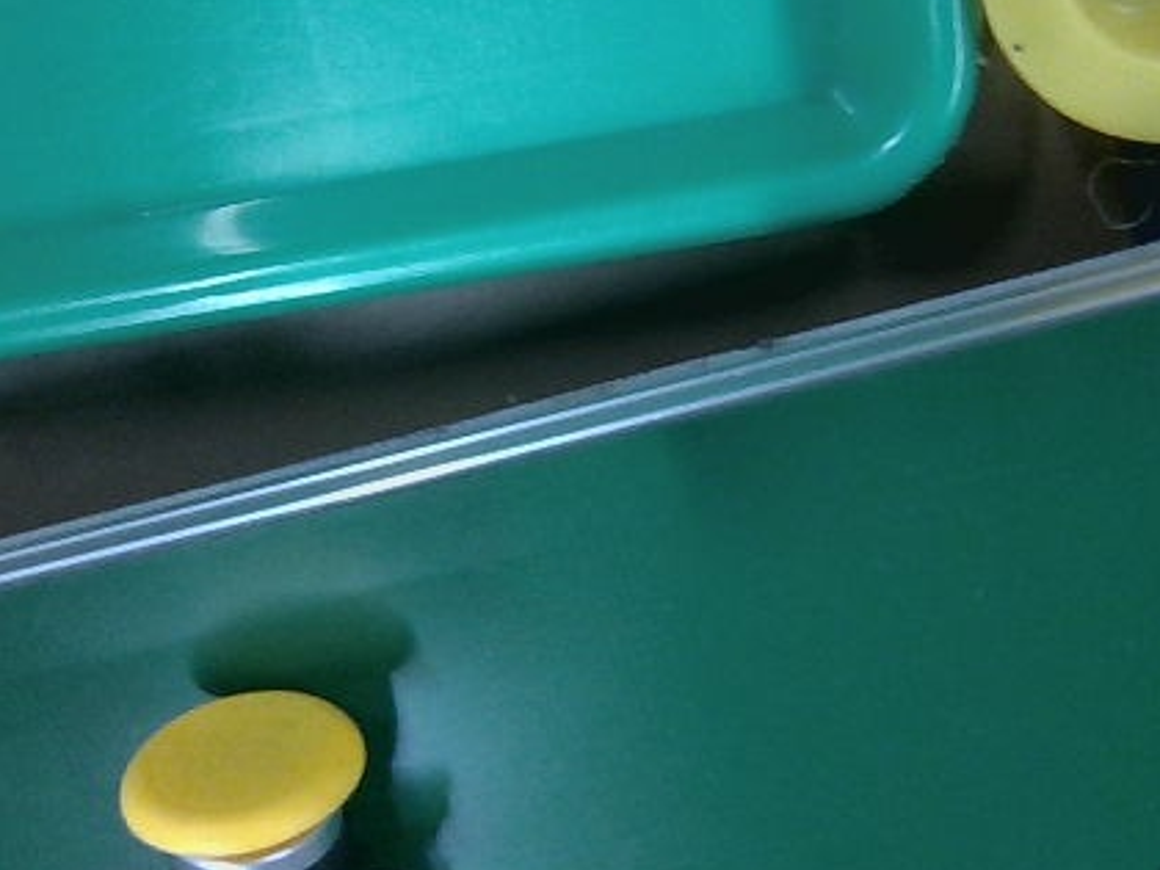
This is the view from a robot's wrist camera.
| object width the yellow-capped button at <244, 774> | 0.039 metres |
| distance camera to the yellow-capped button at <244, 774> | 0.212 metres |
